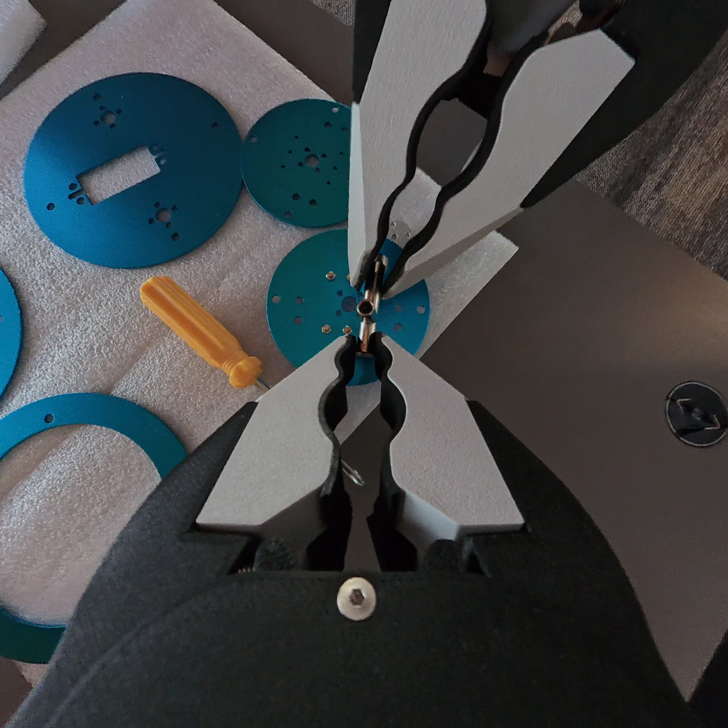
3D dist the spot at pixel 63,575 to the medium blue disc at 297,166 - 0.235 m
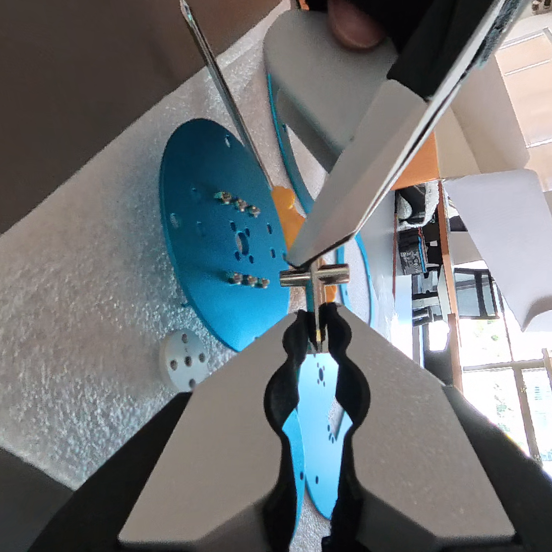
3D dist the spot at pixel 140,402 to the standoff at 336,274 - 0.079 m
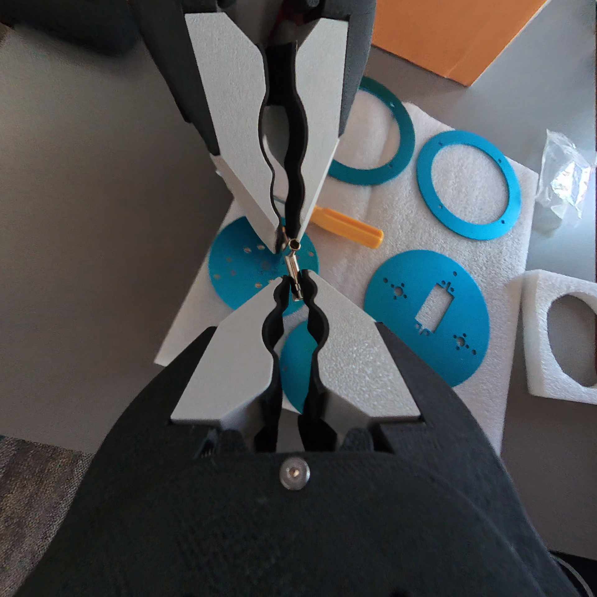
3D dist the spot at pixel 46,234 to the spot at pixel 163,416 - 0.194 m
